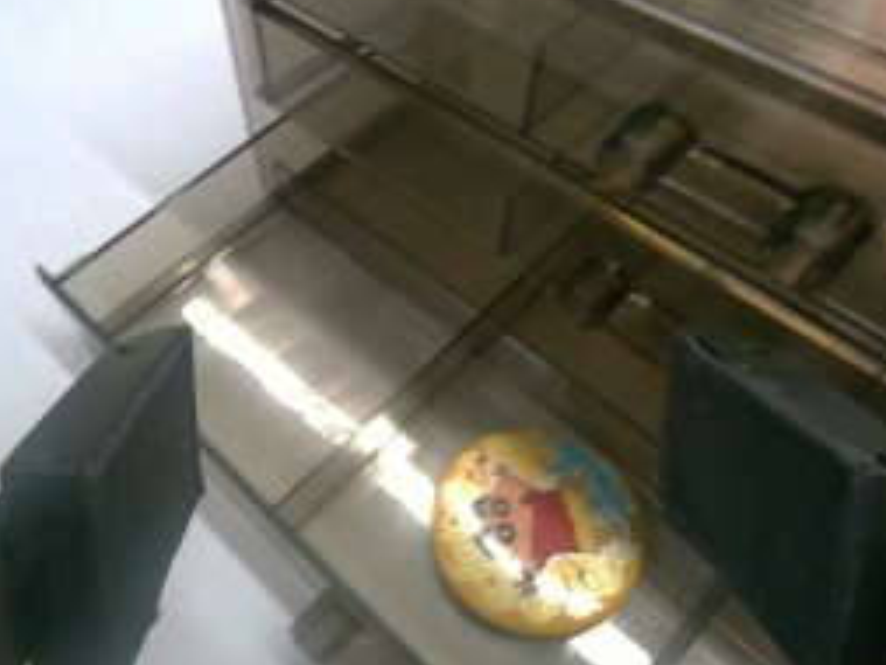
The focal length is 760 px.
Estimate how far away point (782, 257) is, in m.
0.10
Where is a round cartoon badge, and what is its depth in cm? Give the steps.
Pixel: (537, 523)
Endpoints: (432, 533), (642, 533)
Size in pixels = 642 - 432 = 210 px
True size ≈ 4.3 cm
Distance from the camera = focal length × true size / size in pixels = 760 × 4.3 / 210 = 15.6 cm
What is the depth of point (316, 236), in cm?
20.9
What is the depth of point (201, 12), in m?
0.27
